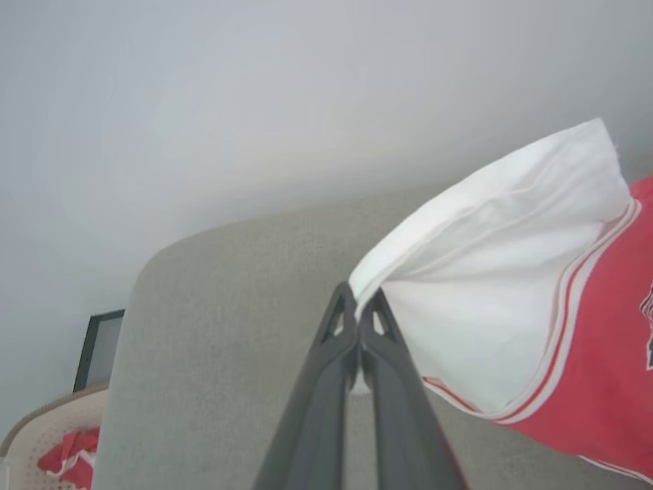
Operator: How far is the spot at (458,117) from where the picture was taken?
Robot: Depth: 16.9 inches.
Operator: Of the beige basket at pixel (32,425) and the spot at (72,127), which one is farther from the camera?
Robot: Farther: the beige basket at pixel (32,425)
Operator: Can you tell how far the spot at (45,100) is from the camera?
Robot: The spot at (45,100) sits about 14.7 inches away.
Operator: Where along the depth axis is the spot at (83,148), counting from the camera?
Robot: 16.8 inches or so.
